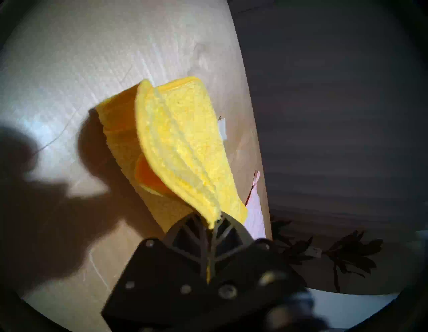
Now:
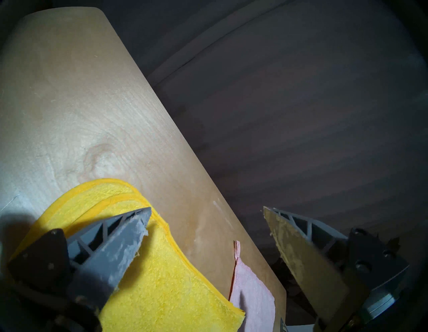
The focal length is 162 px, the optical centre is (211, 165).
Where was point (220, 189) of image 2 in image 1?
hidden
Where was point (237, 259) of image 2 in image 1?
[254, 184]
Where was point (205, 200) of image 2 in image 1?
[247, 127]
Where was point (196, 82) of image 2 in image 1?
[250, 30]
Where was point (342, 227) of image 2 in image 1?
[334, 210]
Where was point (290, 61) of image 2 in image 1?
[342, 42]
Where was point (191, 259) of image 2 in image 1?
[232, 162]
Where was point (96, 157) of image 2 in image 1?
[200, 52]
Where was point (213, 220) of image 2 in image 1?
[248, 145]
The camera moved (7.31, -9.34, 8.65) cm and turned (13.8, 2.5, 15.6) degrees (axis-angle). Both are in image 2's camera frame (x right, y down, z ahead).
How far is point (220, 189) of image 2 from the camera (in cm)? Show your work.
In image 1: hidden, so can't triangulate
Depth by eye ≈ 113.7 cm
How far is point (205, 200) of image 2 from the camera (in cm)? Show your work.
In image 1: (247, 127)
Lens distortion: small
Corrected for the turn = (247, 127) rotated by (-13.8, -2.5, -15.6) degrees = (233, 159)
Shift in y = 159 − 200 = -41 px
Pixels from centre = 159 − 165 = -6 px
Depth = (focal length × move down − pixels from centre × move ahead) / shift = (162 × (-9.34) − (-6) × 8.65) / (-41) = (-1513.08 − (-51.9)) / (-41) = -1461.18 / (-41) = 35.6 cm
